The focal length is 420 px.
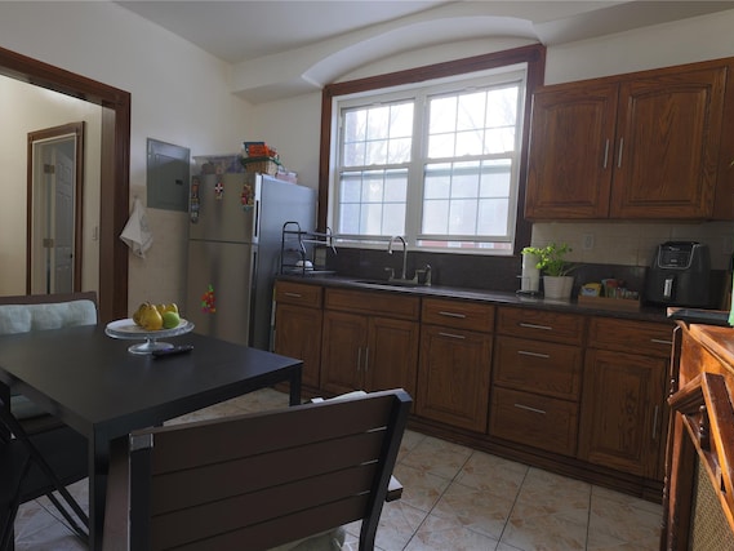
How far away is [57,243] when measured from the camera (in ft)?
13.8

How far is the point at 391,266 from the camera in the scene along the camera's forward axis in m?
3.49

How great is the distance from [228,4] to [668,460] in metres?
3.56

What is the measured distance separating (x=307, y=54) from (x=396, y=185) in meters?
1.33

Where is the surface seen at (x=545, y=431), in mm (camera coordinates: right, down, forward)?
(984, 862, 2285)

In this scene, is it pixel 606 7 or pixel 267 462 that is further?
pixel 606 7

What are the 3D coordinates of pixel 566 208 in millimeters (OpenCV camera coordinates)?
(1204, -403, 2488)

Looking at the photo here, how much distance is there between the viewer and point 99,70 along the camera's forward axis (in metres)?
3.02

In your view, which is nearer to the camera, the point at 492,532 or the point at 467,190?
the point at 492,532

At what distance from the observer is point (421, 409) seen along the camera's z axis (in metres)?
2.66

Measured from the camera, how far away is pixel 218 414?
2932 millimetres

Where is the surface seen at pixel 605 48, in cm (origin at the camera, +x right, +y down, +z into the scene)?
(154, -146, 266)

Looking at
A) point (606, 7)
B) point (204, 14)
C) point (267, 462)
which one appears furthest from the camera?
point (204, 14)

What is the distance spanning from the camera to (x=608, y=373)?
2121mm

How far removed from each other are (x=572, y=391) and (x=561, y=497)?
1.72ft

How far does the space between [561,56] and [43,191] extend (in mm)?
4832

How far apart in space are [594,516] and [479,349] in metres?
0.95

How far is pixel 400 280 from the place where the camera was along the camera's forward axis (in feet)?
10.7

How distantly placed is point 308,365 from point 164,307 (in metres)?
1.66

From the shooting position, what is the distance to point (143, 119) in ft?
10.9

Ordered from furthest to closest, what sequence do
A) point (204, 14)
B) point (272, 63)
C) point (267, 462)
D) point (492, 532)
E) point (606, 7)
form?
point (272, 63), point (204, 14), point (606, 7), point (492, 532), point (267, 462)

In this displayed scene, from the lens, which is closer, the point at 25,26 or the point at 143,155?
the point at 25,26

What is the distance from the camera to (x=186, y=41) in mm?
3562
